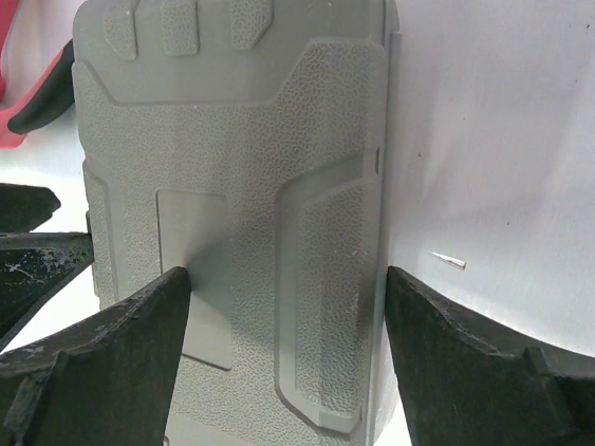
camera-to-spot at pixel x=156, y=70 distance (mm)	138
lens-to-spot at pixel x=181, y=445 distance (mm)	170
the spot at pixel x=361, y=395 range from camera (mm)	134
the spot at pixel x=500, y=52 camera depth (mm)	135
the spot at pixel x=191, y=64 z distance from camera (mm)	132
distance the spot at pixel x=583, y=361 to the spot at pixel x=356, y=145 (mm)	74
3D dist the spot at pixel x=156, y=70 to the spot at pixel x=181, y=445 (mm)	148
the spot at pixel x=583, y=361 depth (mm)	69
